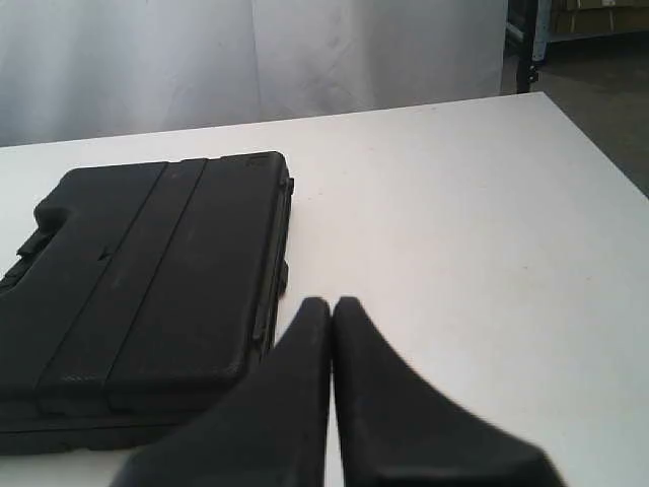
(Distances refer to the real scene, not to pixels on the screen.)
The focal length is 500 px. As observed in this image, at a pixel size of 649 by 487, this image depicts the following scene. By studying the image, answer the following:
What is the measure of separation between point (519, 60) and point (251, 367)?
81.0 cm

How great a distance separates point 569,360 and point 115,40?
75.1 centimetres

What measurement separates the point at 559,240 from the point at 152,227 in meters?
0.33

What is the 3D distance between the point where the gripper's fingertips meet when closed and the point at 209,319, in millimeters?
192

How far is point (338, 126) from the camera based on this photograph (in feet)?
2.14

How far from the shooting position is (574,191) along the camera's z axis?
1.551 feet

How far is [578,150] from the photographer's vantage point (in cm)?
53.4

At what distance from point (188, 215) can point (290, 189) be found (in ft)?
0.39

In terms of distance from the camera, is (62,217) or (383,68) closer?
(62,217)

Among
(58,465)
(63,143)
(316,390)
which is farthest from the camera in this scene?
(63,143)

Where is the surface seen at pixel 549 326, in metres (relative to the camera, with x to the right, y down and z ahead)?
(0.154, 0.071, 0.344)

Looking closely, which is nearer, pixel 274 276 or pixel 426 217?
pixel 274 276

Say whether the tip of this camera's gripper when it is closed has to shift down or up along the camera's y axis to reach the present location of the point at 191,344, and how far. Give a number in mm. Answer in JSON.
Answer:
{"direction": "down", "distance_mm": 35}

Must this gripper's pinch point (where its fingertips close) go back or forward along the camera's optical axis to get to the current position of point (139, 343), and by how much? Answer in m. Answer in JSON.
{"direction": "forward", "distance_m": 0.165}

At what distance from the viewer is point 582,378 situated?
30.7cm

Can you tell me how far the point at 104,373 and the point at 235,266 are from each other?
0.10 m

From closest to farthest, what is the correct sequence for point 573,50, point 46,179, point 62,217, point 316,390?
1. point 316,390
2. point 62,217
3. point 46,179
4. point 573,50

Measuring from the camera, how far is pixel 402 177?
0.53 m

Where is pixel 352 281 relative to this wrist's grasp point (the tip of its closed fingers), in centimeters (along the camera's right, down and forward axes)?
(2.2, 1.4, 28.0)

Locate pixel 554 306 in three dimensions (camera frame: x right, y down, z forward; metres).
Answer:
(0.164, 0.060, 0.358)

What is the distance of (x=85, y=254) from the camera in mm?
368

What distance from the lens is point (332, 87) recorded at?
82.7 cm

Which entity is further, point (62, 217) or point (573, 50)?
point (573, 50)

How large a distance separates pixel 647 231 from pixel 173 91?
0.69m

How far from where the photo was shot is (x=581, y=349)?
0.33m

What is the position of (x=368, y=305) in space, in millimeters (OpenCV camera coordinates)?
(34, 63, 376)

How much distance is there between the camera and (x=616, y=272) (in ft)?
1.24
